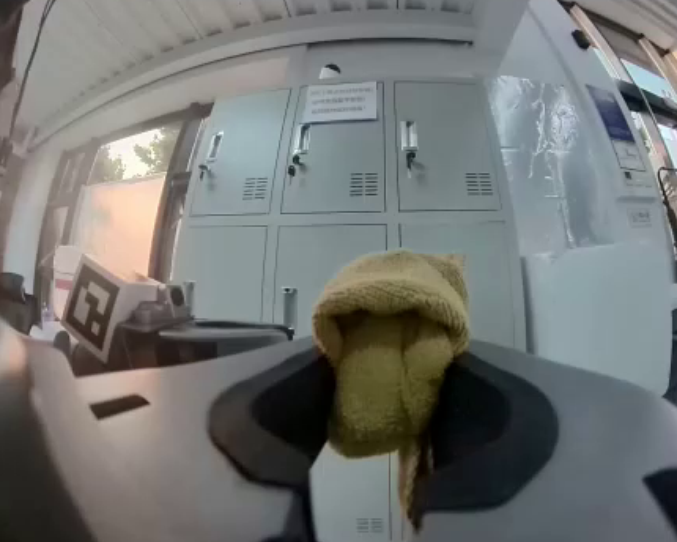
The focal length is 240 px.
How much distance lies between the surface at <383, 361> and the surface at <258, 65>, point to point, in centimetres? 179.9
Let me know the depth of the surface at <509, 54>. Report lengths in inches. 34.6
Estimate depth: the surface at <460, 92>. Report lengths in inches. 20.3
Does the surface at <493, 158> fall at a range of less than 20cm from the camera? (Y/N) N
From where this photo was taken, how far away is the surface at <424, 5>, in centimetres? 83.9
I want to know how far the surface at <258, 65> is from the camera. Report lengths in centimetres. 117.6
